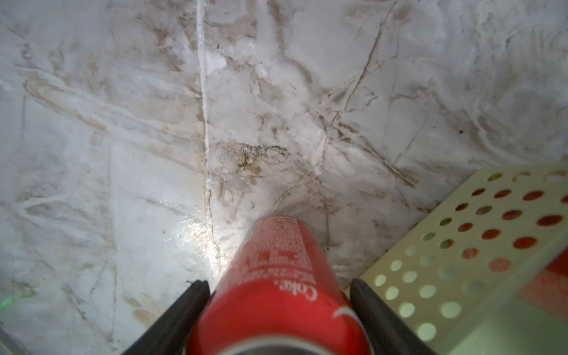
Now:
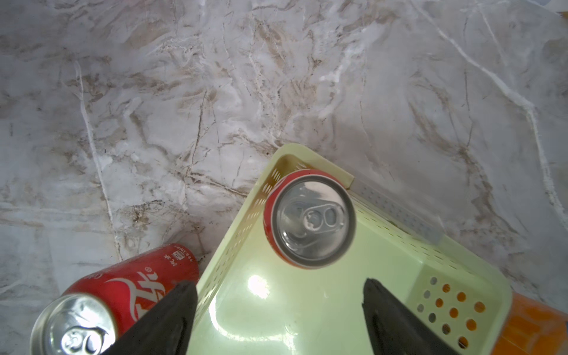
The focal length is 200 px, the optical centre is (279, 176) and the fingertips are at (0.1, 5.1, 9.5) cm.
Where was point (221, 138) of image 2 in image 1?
[398, 85]
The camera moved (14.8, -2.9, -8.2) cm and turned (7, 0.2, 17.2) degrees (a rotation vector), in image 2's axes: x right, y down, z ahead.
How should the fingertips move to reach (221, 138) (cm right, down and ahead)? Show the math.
Match in image 1: (398, 85)
Lens distortion: small
Without the rotation = (398, 85) rotated by (-7, -0.2, -17.2) degrees = (364, 84)
Shift in x = 364 − 221 = 143 px
Pixels from centre = 364 − 279 = 85 px
Depth = (focal length × move right − pixels from centre × move ahead) ÷ shift = (200 × 14.8 − 85 × (-8.2)) ÷ 143 = (2960 − (-697)) ÷ 143 = 3657 ÷ 143 = 25.6 cm
Right of the camera ≈ -7.6 cm
Down from the camera ≈ -4.5 cm
Offset = (right, down, depth) − fingertips = (-7.6, -4.5, 25.6) − (0.1, 5.1, 9.5) = (-7.7, -9.6, 16.1) cm
Between the fingers? no
